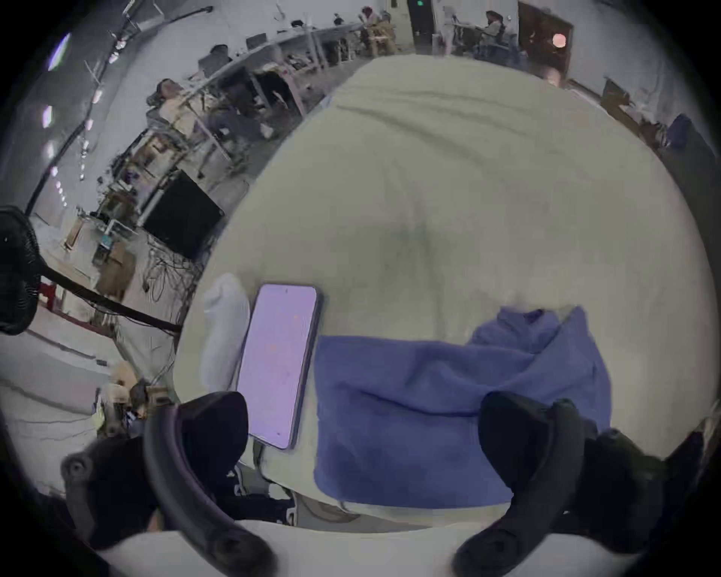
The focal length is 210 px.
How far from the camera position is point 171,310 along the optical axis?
0.902m

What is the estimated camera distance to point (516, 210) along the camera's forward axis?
18.8 centimetres

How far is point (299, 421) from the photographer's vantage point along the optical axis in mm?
168

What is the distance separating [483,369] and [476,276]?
0.269 feet

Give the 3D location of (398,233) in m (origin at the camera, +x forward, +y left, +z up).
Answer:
(0.208, -0.038, 0.056)

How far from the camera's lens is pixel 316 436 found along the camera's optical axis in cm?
16.3

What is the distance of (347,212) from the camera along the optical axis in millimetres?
232

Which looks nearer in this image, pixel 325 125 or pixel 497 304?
pixel 497 304

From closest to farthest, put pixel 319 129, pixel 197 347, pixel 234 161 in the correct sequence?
pixel 197 347, pixel 319 129, pixel 234 161

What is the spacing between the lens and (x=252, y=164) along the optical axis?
1275mm

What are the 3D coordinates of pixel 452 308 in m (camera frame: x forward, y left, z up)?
(0.171, -0.078, -0.016)

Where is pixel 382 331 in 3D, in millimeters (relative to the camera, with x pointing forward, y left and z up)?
(180, -18, -36)

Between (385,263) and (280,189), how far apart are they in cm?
20.2

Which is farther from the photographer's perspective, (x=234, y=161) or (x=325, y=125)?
(x=234, y=161)

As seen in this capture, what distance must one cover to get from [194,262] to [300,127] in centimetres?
107.2

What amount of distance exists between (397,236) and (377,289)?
0.193 ft

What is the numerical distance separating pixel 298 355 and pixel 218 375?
106mm

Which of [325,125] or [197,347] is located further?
[325,125]

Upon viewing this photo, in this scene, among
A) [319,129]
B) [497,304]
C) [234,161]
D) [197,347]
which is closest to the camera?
[497,304]

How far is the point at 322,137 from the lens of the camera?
0.313m

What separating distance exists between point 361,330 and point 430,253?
3.76 inches

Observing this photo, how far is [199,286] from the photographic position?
25.1cm

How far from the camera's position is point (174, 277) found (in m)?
0.984
